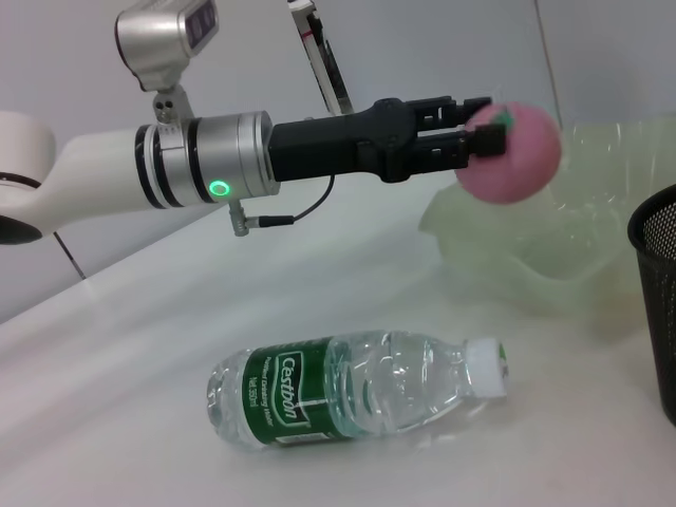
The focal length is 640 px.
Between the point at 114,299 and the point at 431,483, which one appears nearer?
the point at 431,483

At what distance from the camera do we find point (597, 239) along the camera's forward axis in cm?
48.9

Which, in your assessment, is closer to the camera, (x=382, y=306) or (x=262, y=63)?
(x=382, y=306)

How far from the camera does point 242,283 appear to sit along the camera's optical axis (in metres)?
0.65

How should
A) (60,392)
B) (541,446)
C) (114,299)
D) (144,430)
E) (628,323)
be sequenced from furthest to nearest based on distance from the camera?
(114,299), (60,392), (144,430), (628,323), (541,446)

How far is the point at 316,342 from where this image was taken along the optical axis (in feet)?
1.27

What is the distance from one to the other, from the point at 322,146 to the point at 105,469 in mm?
275

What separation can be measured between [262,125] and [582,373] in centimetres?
24.7

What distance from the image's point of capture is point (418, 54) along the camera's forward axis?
28.41 inches

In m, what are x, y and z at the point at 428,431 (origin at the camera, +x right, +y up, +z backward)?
(0.049, -0.104, -0.378)

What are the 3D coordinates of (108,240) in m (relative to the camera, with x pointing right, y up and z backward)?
(-0.306, 0.019, -0.831)

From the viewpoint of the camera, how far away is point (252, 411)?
0.38 meters

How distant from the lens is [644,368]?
1.190 feet

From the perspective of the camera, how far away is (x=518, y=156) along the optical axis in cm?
38.6

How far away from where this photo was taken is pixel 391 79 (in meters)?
0.80

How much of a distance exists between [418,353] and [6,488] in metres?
0.34

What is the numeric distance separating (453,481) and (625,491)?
3.30 inches

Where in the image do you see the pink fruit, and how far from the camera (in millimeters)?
(512,152), 386 millimeters
